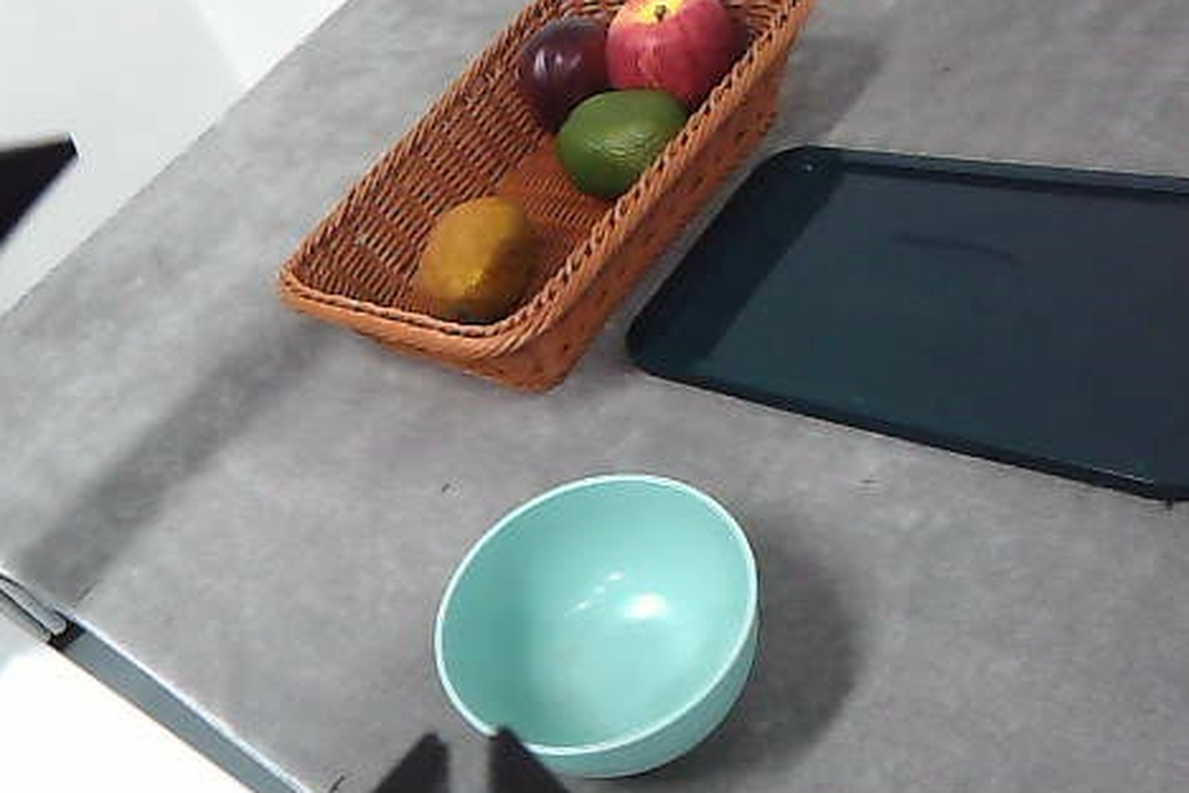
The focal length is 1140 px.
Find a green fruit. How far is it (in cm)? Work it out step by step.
Location: (613, 130)
Endpoints: (571, 181), (653, 90)
Size in pixels = sqrt((653 - 571)^2 + (181 - 90)^2) = 122 px
Actual size ≈ 6.2 cm
Distance from the camera = focal length * actual size / size in pixels = 1140 * 6.2 / 122 = 57.9 cm
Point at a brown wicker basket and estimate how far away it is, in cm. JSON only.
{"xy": [478, 143], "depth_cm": 68.9}
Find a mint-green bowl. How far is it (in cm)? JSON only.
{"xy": [598, 623], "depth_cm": 46.7}
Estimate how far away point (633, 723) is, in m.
0.432
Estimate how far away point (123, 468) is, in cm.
68.2
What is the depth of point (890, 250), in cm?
53.6
